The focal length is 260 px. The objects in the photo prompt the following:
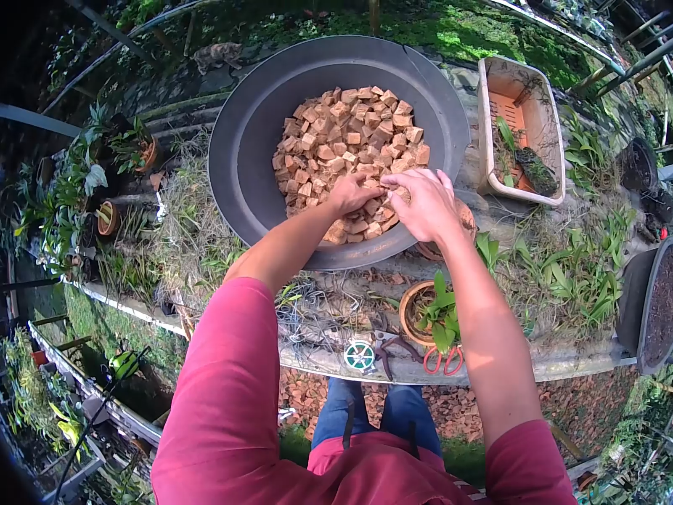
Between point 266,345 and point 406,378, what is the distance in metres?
0.59

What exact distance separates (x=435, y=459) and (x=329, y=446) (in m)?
0.26

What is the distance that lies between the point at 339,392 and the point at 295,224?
0.61m

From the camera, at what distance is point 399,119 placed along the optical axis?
1.696 feet

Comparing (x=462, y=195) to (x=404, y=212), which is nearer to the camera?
(x=404, y=212)

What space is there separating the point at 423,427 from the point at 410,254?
1.612ft

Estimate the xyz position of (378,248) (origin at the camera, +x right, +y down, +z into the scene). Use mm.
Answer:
(74, -7, 448)

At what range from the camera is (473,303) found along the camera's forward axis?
0.29 metres

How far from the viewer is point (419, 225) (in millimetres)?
360

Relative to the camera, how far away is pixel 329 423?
58.6 centimetres

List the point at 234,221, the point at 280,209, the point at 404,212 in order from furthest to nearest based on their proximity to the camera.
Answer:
the point at 280,209
the point at 234,221
the point at 404,212

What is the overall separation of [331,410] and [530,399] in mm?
591

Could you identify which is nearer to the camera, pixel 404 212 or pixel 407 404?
pixel 404 212

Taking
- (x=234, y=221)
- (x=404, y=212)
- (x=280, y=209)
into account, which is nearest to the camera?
(x=404, y=212)

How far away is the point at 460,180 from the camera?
678 mm

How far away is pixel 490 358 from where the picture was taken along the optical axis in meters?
0.25

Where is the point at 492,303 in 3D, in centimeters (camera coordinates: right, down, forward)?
(19.6, 6.5, 27.9)

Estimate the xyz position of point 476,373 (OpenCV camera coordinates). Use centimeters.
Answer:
(17.4, 15.4, 26.7)

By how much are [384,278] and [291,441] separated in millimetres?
1330

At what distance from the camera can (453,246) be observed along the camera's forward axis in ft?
1.06

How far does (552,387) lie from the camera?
3.413ft

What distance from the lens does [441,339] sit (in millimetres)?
472

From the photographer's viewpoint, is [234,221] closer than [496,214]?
Yes
